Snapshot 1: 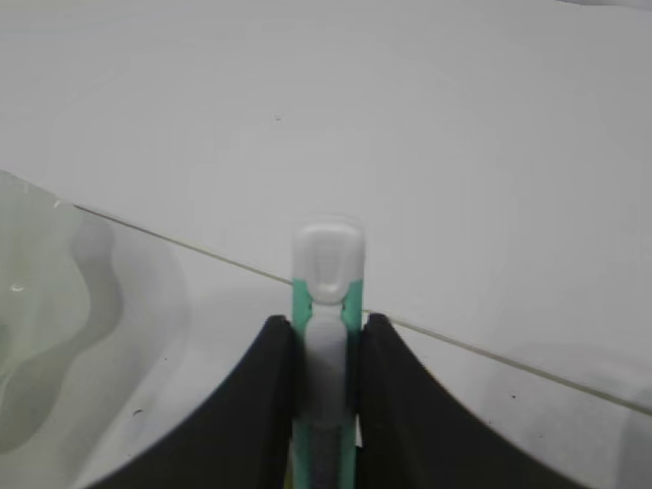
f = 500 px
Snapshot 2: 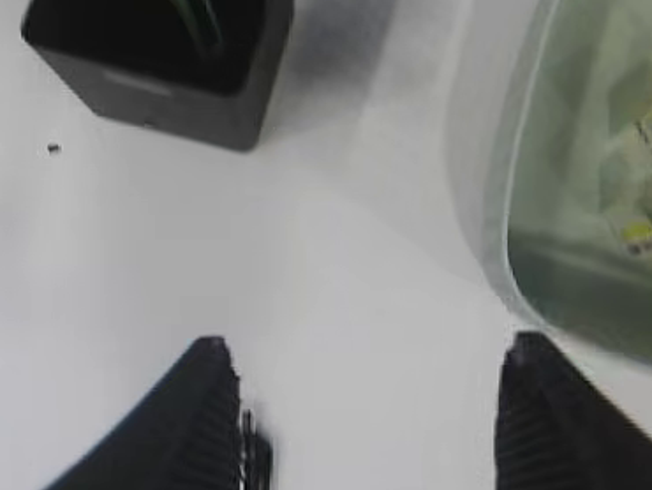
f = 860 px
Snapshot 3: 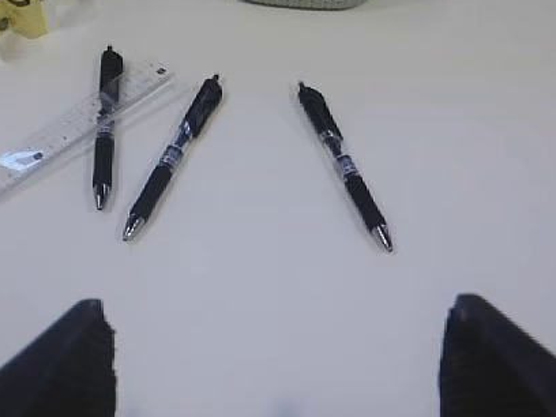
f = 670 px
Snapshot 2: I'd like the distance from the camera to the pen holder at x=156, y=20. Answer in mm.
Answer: Its depth is about 290 millimetres.
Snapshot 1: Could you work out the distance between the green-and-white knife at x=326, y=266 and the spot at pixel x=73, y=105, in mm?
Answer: I'd say 434 millimetres.
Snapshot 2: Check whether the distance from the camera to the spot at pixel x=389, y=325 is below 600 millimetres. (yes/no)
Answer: Yes.
